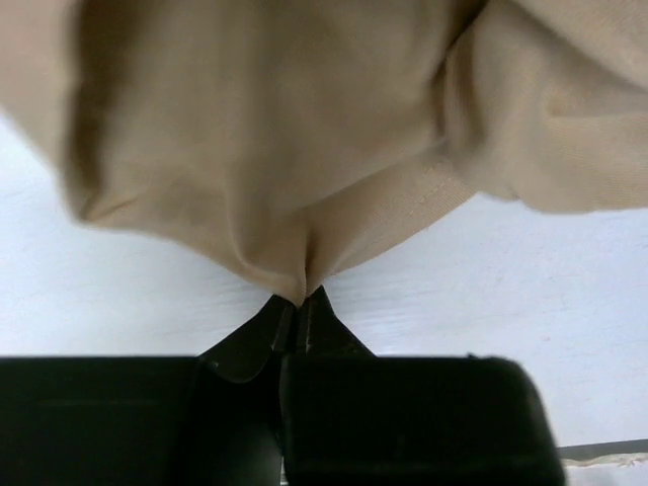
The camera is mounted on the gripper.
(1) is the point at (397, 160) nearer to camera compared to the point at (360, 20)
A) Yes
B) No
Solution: B
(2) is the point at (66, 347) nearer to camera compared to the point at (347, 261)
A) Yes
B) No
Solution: B
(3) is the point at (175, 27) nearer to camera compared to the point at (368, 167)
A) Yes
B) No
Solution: A
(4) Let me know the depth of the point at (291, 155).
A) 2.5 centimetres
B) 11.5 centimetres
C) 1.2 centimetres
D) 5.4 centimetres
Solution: B
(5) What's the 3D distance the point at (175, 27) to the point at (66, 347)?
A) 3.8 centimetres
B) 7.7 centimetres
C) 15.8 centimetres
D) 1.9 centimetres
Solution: C
